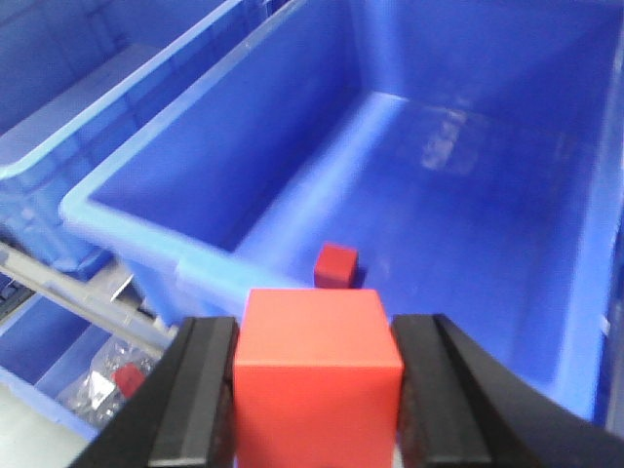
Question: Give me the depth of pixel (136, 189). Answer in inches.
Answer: Approximately 15.6 inches

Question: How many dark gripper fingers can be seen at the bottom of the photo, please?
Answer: Two fingers

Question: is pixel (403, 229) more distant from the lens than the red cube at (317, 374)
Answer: Yes

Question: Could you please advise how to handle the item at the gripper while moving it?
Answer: Keep a steady, gentle grip on opposite sides.

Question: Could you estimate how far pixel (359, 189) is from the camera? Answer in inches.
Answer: Approximately 21.6 inches

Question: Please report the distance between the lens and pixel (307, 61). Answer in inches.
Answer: Approximately 22.4 inches

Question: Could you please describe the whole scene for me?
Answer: Two dark gripper fingers are at the bottom of the view, with a bright red-orange block between them. Beyond them is a blue open-topped bin with a small red block inside, and more blue container edges are visible to the left. Another red item lies at the lower left, outside the central bin.

